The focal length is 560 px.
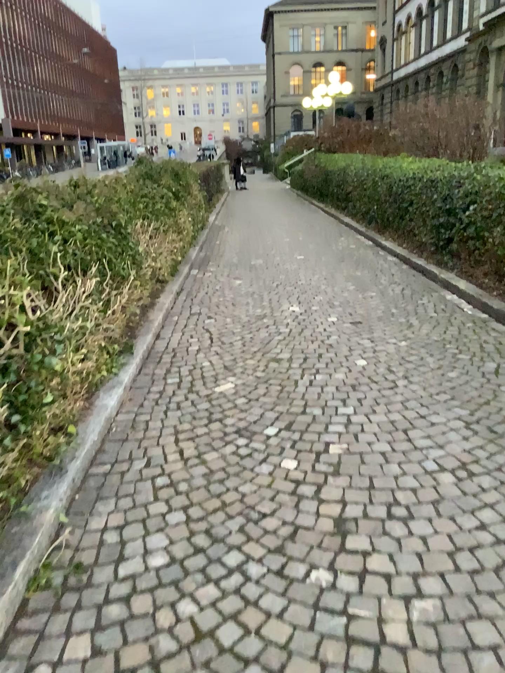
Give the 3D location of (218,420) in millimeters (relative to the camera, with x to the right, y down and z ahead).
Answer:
(-193, 534, 3240)

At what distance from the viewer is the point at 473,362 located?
12.8 ft

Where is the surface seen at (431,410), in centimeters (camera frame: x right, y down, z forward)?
(104, 47, 321)

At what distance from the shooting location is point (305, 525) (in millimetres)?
2260

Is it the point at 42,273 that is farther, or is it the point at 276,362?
the point at 276,362

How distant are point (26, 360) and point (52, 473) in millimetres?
552

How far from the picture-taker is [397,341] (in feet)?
14.2

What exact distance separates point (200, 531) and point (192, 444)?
75 centimetres

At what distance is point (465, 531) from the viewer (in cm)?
218

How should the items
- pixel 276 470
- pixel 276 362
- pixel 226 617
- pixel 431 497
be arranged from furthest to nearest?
pixel 276 362, pixel 276 470, pixel 431 497, pixel 226 617

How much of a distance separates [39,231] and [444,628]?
2.69m

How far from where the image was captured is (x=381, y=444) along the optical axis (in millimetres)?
2859

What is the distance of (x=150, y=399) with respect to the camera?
142 inches

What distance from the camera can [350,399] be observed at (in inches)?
134

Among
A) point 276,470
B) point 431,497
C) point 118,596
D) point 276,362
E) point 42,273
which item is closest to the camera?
point 118,596

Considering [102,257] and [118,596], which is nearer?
[118,596]

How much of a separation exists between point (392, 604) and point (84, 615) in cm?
103

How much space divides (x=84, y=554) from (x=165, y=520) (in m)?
0.35

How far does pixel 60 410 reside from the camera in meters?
2.88

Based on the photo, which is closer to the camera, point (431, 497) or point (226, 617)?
point (226, 617)

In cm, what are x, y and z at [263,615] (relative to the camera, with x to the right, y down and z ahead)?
(4, 94, 183)

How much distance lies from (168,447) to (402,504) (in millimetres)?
1252

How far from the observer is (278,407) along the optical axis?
3.36m
